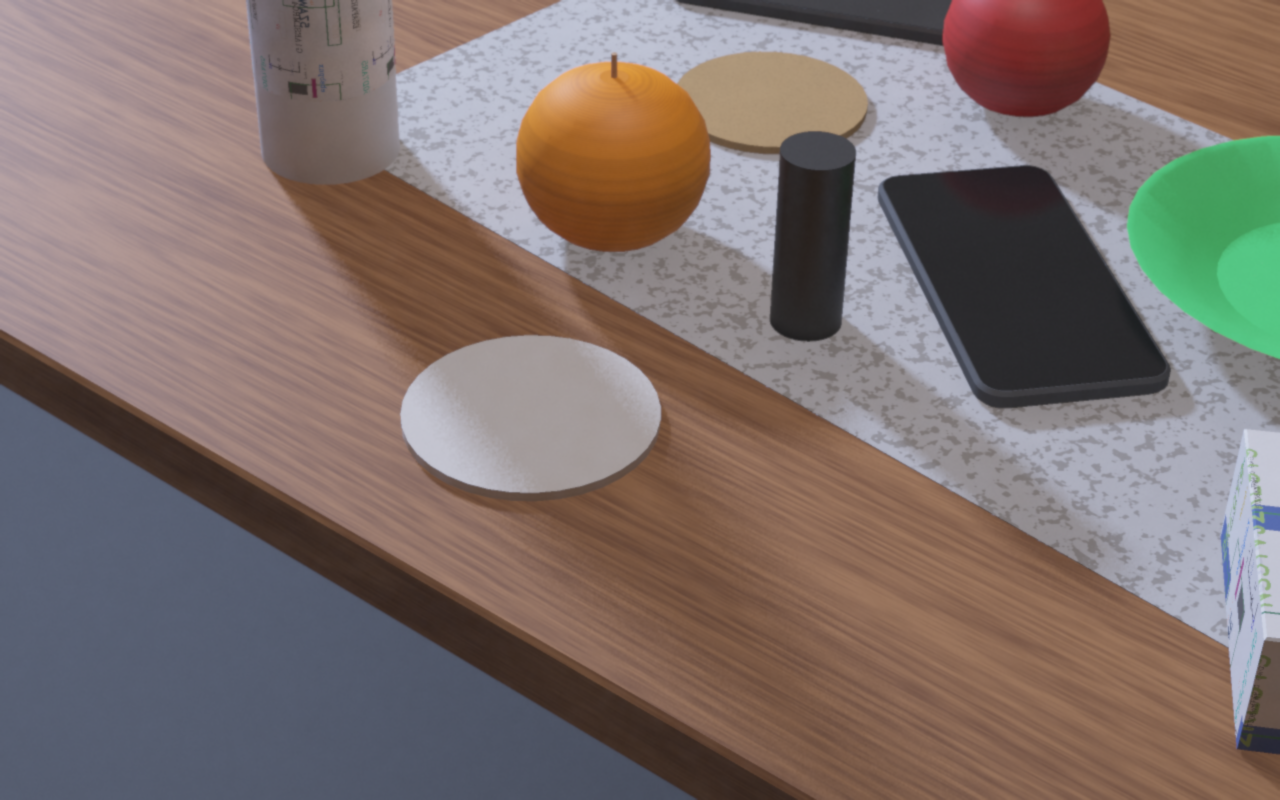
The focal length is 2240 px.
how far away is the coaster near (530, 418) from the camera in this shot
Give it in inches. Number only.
32.2
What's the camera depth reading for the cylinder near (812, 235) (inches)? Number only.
32.9
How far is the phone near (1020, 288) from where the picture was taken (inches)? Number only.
34.7
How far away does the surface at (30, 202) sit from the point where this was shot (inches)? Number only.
36.9
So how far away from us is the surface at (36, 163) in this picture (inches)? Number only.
37.9
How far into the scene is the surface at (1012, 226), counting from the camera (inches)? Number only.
36.2
